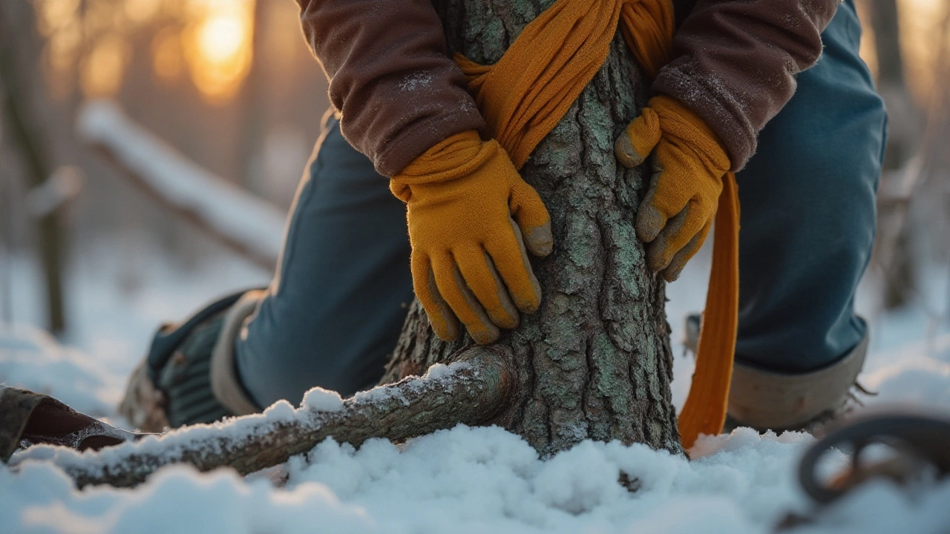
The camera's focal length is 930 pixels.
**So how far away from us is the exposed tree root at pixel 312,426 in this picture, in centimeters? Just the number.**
75.1

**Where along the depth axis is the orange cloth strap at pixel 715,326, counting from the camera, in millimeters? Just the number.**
988

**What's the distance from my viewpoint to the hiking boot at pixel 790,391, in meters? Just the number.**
1.164

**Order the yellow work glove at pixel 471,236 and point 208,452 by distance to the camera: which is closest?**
point 208,452

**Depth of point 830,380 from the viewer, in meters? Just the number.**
1.174

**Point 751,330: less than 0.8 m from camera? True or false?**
false

